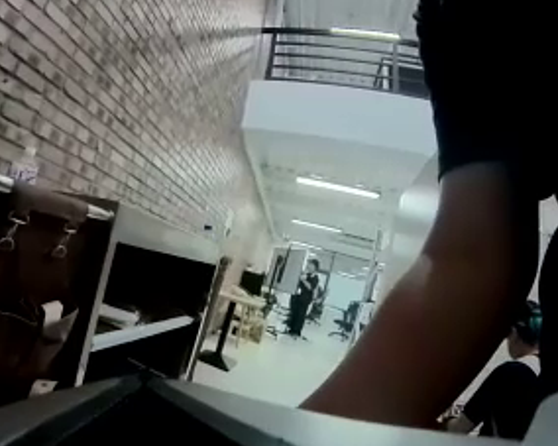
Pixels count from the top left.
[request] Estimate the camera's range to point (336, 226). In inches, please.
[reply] around 223.8 inches
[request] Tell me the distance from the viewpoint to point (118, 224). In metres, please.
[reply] around 0.498 metres
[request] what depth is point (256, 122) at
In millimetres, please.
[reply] around 3209 millimetres
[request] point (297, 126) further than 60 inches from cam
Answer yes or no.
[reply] yes
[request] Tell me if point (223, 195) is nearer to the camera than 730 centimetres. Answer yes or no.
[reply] yes
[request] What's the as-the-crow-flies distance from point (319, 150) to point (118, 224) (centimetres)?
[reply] around 321.9 centimetres
